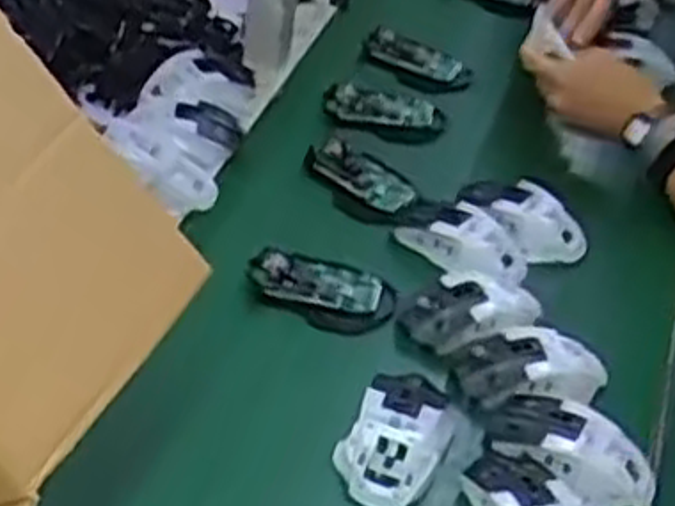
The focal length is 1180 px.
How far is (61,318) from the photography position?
0.60 m

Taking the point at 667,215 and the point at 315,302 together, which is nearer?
the point at 315,302

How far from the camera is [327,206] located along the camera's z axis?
1003 mm

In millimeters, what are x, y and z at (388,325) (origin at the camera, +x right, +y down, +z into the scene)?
(38, 55, 891)

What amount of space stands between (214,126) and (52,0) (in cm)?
25.9

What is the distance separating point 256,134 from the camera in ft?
3.41

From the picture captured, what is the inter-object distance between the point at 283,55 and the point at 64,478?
60.1 cm

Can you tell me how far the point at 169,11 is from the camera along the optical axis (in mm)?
1229

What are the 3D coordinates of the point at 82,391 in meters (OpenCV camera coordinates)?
(-0.131, 0.071, 0.597)

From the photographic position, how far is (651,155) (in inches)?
40.40

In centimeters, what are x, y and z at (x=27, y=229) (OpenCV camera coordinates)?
(-16.1, -1.2, 60.3)

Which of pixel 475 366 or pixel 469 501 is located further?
pixel 475 366

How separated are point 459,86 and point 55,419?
2.210 feet

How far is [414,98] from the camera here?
44.46 inches

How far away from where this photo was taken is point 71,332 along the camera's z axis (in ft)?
1.98

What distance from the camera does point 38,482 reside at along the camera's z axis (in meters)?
0.57

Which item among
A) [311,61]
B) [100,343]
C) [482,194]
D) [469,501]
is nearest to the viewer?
[100,343]

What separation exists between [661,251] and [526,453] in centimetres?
32.9

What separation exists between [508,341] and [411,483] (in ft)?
0.47

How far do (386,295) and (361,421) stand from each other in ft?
0.51

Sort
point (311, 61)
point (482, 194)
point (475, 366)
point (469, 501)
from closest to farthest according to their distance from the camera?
1. point (469, 501)
2. point (475, 366)
3. point (482, 194)
4. point (311, 61)

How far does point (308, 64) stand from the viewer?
3.672 ft
